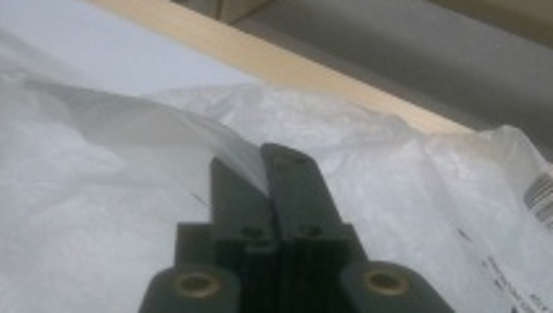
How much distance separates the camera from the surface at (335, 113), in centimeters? The camera is separated from the surface at (335, 113) by 31.6 cm.
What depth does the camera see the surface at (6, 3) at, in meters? From where the picture was taken, the surface at (6, 3) is about 0.467 m away.
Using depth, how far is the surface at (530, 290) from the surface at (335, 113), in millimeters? Measured in 3D, the distance from the surface at (530, 290) to the surface at (335, 113) is 128 mm.
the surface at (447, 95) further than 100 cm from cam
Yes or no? yes
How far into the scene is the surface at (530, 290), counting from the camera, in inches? The z-distance from the camera to the surface at (530, 290) is 11.1 in.
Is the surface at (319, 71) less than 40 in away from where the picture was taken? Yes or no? yes
